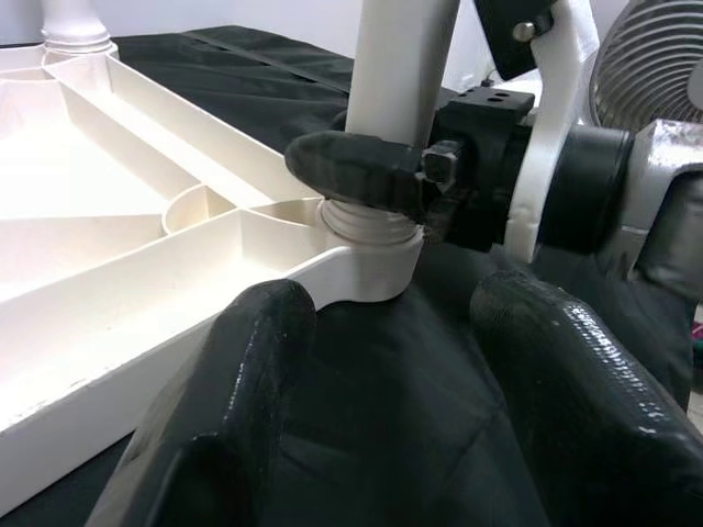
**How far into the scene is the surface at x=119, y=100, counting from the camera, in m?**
0.342 metres.

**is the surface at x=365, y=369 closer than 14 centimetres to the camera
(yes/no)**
No.

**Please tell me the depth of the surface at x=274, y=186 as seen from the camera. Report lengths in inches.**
9.5 inches.

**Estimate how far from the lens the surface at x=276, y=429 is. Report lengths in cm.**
7.0 centimetres.

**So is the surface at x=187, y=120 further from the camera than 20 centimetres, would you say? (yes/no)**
Yes.

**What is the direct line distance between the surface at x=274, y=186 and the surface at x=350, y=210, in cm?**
8.0 centimetres.

